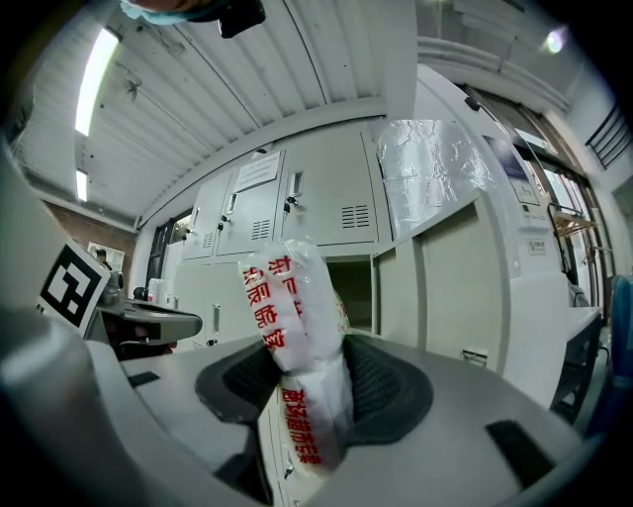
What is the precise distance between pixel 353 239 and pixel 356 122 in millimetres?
1390

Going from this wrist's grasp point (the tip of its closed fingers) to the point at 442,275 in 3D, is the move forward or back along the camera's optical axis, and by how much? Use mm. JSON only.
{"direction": "forward", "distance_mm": 43}

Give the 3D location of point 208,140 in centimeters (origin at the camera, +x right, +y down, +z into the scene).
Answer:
(-121.9, -130.3, 120.5)

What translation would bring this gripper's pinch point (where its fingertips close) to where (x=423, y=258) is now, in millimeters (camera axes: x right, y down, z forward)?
(158, -49, 78)

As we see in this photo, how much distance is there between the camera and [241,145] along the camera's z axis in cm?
128.7

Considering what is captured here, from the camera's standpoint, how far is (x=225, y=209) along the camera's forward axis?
0.542 metres

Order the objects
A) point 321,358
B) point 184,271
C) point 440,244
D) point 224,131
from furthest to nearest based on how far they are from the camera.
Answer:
point 224,131, point 184,271, point 440,244, point 321,358

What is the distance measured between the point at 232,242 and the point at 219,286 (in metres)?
0.161

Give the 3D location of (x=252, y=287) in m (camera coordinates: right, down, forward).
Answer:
(-0.039, 0.019, 0.087)

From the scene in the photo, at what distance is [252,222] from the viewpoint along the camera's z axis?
47.1 centimetres

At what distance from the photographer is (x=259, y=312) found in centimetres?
8.4

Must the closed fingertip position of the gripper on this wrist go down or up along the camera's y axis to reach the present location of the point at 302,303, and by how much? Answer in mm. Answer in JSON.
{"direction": "up", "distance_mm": 26}

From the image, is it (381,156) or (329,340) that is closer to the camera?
(329,340)

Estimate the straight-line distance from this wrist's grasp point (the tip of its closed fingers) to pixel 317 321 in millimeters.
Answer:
30

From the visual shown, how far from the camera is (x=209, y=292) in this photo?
18.28 inches

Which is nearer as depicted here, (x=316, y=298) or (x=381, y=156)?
(x=316, y=298)

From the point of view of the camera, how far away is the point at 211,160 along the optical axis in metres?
1.422

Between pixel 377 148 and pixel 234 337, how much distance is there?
31.16 inches

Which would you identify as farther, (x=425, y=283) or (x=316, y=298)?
(x=425, y=283)

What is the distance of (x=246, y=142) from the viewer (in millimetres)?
1269

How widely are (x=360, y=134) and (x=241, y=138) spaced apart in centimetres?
157.2

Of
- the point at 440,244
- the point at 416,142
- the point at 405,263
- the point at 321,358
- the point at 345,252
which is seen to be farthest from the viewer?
the point at 416,142

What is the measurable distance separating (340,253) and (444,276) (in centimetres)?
23.4

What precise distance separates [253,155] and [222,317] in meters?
0.704

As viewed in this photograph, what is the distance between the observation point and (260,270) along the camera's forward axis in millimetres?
88

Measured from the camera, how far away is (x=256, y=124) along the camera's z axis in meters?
1.172

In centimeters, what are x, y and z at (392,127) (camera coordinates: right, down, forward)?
(30.7, -52.6, 46.0)
